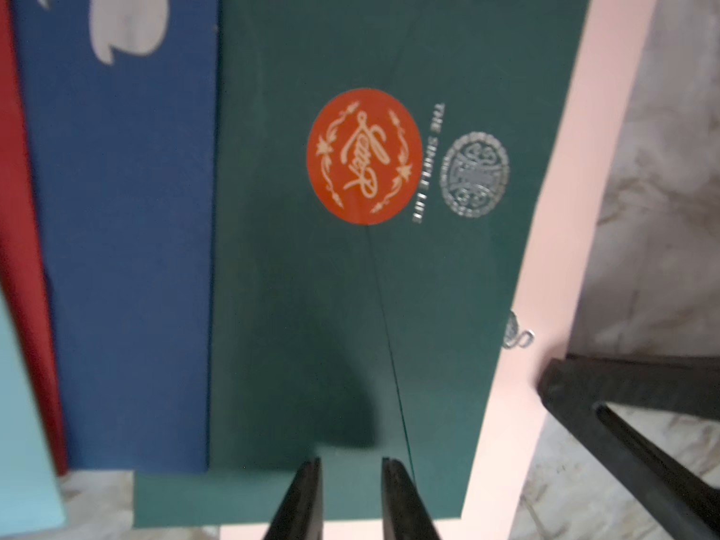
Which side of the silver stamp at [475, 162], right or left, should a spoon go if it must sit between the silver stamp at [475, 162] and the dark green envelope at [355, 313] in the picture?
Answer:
Left
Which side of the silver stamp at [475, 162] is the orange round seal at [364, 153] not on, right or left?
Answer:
Right
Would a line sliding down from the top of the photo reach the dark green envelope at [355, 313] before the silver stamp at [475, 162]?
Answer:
No
